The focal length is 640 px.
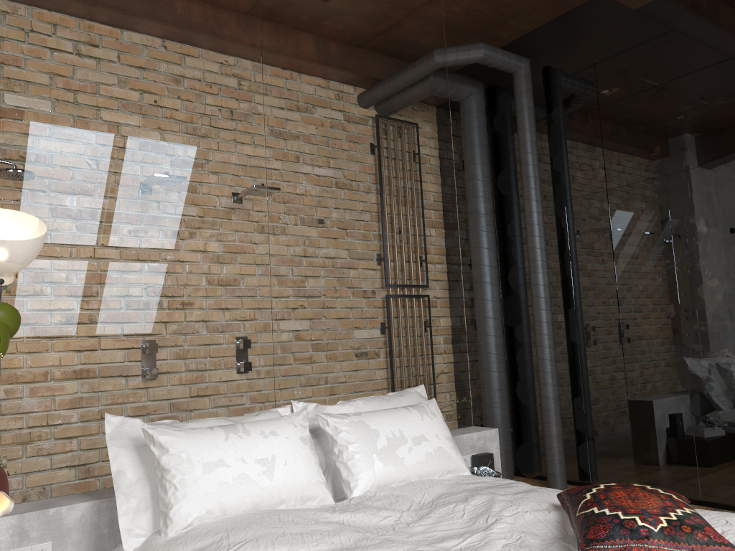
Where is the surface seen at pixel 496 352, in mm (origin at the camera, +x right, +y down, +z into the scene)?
(973, 583, 4806)

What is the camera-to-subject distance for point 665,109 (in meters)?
4.01

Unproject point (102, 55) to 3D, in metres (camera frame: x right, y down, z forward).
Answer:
(-1.22, -1.01, 2.92)

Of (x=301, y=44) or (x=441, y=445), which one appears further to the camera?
(x=301, y=44)

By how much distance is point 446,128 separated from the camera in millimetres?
4240

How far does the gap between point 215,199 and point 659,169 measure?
9.05 feet

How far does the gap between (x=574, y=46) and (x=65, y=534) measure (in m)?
4.29

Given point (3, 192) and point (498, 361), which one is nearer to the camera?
point (3, 192)

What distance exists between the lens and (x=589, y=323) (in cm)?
441

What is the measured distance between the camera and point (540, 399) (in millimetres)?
4727

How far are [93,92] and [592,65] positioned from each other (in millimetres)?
3274

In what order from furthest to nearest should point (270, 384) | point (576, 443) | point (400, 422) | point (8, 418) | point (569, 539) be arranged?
point (576, 443)
point (270, 384)
point (400, 422)
point (8, 418)
point (569, 539)

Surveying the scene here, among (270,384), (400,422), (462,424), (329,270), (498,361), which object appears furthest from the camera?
(498,361)

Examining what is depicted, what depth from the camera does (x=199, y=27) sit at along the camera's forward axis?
3.24m

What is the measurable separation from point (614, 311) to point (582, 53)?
1836 mm

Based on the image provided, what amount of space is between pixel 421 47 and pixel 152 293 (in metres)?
2.43

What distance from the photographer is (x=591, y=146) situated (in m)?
4.43

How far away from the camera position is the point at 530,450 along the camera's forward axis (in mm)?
4782

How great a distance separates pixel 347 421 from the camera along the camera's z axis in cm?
289

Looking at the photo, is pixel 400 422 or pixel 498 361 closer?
pixel 400 422

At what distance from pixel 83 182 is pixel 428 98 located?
2272 millimetres

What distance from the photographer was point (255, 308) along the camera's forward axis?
10.6 feet

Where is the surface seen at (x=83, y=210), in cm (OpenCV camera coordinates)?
(-124, -28, 279)
